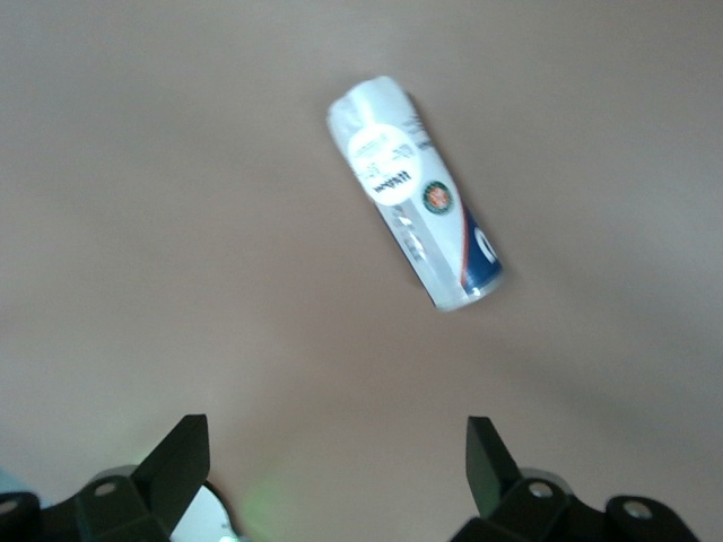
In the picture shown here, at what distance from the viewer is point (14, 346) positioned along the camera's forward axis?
0.66m

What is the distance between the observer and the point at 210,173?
1.643ft

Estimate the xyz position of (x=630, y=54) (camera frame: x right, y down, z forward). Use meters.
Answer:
(0.227, -0.189, 0.371)

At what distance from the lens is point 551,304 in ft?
1.47

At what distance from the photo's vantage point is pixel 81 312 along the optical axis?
60.7cm

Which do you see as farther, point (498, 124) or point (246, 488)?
point (246, 488)

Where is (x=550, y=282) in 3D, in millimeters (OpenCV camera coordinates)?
(187, 7, 441)

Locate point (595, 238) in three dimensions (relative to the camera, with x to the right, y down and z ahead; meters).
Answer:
(0.222, -0.036, 0.419)

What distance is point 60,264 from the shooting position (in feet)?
1.95

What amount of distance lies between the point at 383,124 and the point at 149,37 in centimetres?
29.8

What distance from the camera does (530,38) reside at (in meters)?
0.39

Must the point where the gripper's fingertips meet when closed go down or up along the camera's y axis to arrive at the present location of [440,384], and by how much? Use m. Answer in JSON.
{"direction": "down", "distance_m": 0.063}

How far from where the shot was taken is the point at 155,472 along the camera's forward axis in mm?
115

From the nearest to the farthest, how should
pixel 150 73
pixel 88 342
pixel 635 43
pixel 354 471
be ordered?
pixel 635 43, pixel 150 73, pixel 354 471, pixel 88 342

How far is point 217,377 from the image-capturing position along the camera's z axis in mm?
581

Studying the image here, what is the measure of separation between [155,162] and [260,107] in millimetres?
151

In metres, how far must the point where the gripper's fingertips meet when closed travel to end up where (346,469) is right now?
0.45

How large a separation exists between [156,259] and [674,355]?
1.944 feet

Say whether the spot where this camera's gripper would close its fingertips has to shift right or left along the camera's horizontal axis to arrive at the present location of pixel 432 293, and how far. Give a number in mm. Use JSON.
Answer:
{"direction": "right", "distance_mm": 74}

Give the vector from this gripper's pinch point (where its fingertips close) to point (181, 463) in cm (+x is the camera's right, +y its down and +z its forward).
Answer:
(-4.4, -0.7, -3.5)

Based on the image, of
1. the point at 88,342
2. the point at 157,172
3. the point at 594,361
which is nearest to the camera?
the point at 594,361

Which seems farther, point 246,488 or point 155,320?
point 246,488

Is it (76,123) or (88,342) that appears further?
(88,342)

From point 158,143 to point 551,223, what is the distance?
1.448 ft

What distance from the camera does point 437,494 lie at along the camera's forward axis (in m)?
0.55

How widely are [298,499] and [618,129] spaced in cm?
58.8

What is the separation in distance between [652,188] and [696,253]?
0.07 meters
